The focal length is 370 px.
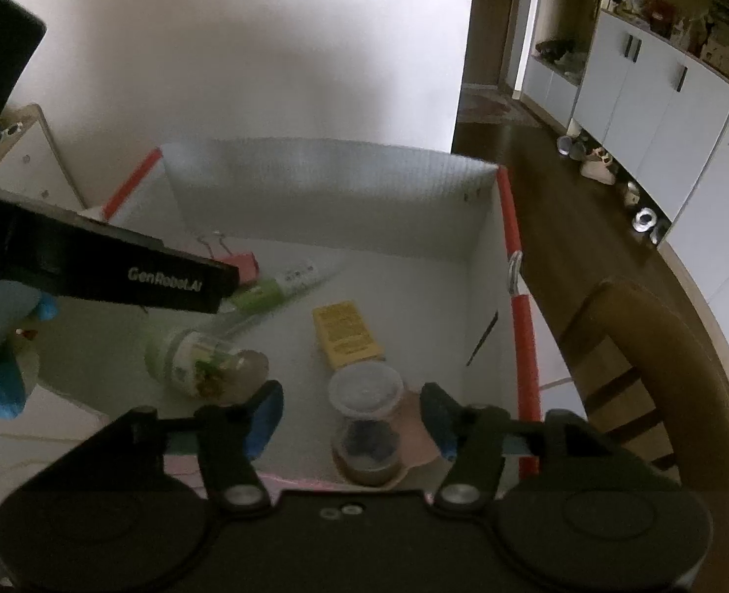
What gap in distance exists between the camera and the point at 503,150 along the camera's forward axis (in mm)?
1843

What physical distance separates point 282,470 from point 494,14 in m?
2.87

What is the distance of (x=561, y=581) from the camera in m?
0.04

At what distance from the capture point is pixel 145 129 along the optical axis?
83.4 cm

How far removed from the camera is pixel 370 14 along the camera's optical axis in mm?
723

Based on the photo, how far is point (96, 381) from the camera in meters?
0.21

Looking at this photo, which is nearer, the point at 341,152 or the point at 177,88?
the point at 341,152

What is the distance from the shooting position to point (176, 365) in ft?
0.67

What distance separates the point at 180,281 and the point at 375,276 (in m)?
0.19

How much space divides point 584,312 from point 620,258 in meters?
1.41

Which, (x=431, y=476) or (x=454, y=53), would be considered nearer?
(x=431, y=476)

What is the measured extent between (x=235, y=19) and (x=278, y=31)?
117 mm

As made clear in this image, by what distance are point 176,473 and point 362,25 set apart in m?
0.98

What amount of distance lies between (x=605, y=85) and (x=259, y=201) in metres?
2.12

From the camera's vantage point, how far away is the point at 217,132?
91.2 cm

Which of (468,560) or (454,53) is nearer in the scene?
(468,560)

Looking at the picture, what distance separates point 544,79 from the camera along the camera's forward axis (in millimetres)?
1961

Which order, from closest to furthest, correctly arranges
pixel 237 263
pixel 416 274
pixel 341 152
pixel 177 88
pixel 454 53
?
pixel 341 152, pixel 237 263, pixel 416 274, pixel 177 88, pixel 454 53

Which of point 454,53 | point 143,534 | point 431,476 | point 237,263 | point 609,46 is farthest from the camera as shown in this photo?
point 609,46

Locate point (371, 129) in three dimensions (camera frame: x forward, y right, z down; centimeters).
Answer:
(101.5, 2.3, -49.7)

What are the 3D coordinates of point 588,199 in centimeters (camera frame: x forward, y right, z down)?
(160.5, 117.2, -50.6)

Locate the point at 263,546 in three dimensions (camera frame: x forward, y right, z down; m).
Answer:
(0.046, -0.016, 0.039)

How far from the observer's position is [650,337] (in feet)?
0.85
